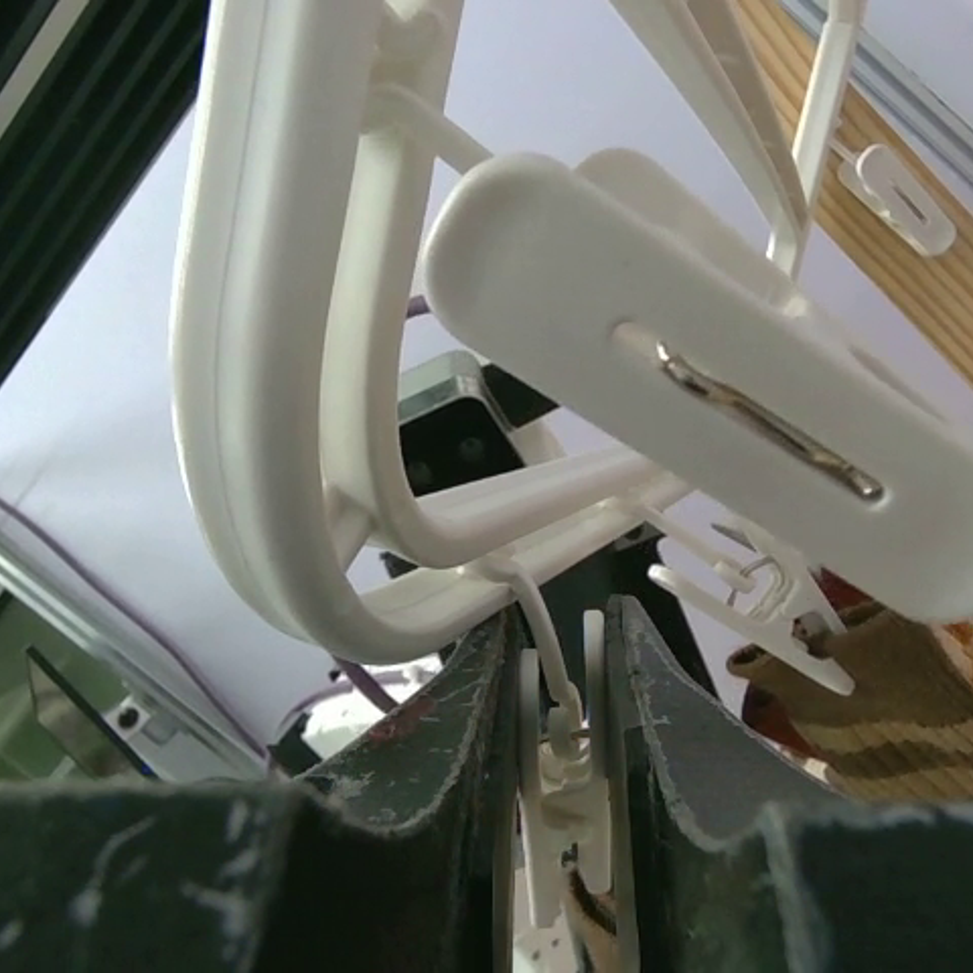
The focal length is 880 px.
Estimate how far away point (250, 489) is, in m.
0.086
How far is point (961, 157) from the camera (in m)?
0.846
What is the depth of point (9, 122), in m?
2.578
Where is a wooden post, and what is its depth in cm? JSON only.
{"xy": [969, 298], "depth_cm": 37.4}
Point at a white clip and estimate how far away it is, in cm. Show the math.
Position in the image: (878, 177)
Edge pixels: (853, 154), (952, 244)
Span in pixels = √((952 - 853)² + (244 - 154)²) = 134 px
Actual span ≈ 5.7 cm
Depth = focal length · actual span / span in pixels = 880 · 5.7 / 134 = 37.4 cm
